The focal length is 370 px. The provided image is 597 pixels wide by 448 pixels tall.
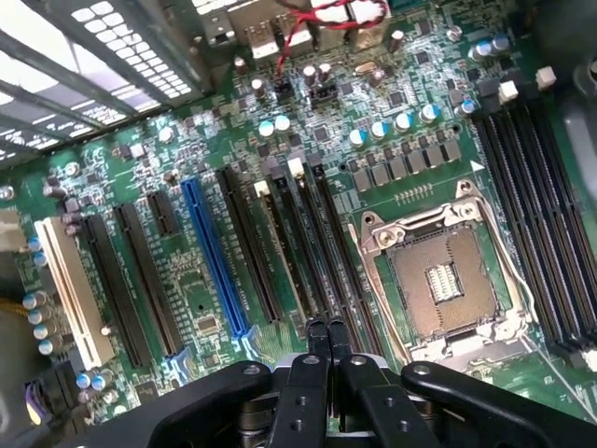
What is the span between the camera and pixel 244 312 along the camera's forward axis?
0.685ft

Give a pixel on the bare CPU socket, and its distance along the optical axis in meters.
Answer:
(443, 281), 0.204 meters

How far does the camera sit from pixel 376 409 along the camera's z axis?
8.2cm

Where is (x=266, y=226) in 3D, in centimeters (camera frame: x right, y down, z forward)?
(-1.8, -0.1, 20.6)

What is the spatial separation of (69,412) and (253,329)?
11.0 centimetres

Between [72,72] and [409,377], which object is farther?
[72,72]

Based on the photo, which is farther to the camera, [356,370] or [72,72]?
[72,72]

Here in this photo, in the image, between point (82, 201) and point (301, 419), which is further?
point (82, 201)

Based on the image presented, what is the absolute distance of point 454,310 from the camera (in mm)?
203

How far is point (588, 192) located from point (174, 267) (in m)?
0.234

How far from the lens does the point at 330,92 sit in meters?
0.194

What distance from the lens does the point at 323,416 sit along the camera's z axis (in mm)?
79

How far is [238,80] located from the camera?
20.5cm

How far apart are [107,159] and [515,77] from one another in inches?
9.07

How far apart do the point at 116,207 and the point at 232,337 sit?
0.312 feet

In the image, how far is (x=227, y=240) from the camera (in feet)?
0.684

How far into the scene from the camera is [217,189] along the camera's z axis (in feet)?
0.681

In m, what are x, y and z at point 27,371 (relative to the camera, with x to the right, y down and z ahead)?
(-0.151, 0.080, 0.203)
